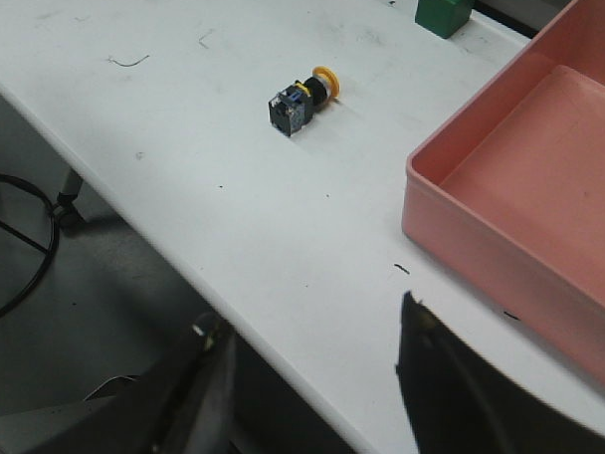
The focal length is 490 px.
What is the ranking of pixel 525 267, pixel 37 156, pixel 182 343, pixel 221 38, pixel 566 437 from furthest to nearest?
pixel 37 156, pixel 221 38, pixel 525 267, pixel 182 343, pixel 566 437

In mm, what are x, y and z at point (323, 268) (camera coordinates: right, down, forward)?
(19, 37, 441)

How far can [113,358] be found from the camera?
113.9 centimetres

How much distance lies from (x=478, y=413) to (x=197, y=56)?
57.3cm

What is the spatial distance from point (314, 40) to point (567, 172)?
31.7 centimetres

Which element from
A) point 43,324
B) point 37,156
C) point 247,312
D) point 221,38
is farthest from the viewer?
point 37,156

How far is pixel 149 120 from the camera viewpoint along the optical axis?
52.7 centimetres

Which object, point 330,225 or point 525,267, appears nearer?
point 525,267

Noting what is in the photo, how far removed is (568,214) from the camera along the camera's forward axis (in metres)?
0.46

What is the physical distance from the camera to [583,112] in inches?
20.37

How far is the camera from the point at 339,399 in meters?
0.39

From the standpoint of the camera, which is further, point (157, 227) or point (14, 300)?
point (14, 300)

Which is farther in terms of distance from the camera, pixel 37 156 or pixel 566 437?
pixel 37 156

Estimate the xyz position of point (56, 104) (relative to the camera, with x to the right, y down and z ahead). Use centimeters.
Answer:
(-26.9, -13.4, 53.8)

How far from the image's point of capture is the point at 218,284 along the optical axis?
0.43 meters

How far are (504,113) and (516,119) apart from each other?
0.02m

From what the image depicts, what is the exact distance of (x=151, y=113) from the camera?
531 millimetres

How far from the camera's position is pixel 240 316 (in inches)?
16.54

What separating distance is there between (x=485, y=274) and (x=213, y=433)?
341mm

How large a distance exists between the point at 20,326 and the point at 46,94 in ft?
2.74

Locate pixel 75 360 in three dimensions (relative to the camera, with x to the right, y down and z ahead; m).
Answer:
(-0.518, 0.304, 1.137)

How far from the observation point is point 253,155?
1.653 feet

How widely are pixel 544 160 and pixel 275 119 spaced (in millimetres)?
274
